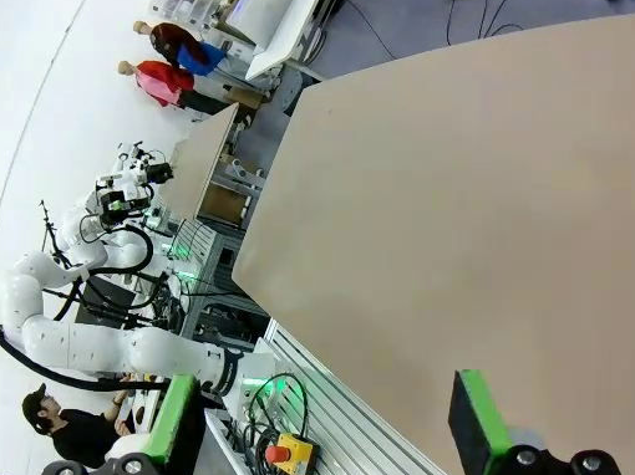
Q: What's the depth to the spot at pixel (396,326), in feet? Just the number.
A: 2.1
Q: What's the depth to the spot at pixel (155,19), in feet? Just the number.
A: 16.7
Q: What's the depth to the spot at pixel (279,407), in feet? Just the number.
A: 3.5
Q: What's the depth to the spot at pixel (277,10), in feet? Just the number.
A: 6.1
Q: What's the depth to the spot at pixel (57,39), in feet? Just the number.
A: 14.8
